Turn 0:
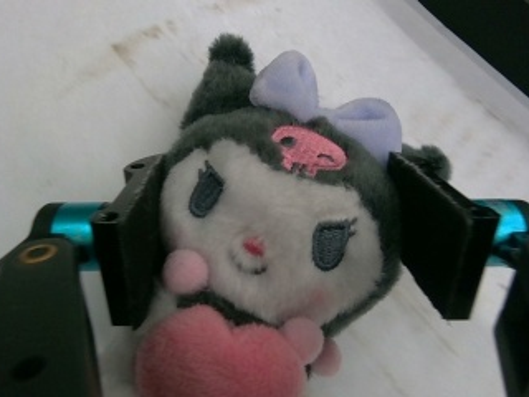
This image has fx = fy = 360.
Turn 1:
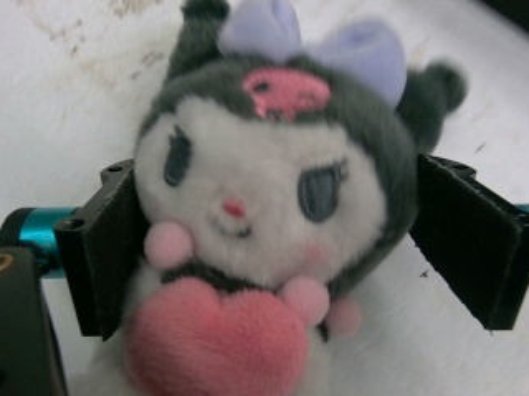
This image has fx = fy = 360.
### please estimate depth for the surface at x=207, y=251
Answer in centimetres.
7.6 cm.

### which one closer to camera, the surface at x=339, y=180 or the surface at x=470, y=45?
The surface at x=339, y=180.

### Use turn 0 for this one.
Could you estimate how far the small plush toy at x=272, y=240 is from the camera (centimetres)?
7.8 cm.

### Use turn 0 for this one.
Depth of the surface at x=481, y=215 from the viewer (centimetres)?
7.2 cm.

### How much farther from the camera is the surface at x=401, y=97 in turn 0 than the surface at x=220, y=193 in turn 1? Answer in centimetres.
9.0 cm.

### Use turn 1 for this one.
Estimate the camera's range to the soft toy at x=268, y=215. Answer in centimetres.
7.4 cm.

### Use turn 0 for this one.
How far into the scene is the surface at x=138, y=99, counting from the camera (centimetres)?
14.5 cm.

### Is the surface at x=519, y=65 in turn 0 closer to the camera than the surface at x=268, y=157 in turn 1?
No.

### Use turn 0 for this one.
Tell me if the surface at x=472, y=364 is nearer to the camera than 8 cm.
No.

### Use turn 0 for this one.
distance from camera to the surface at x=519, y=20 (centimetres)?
16.2 cm.

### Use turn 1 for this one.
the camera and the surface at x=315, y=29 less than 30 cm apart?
Yes.

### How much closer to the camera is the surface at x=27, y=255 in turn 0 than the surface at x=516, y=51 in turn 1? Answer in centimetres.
8.3 cm.

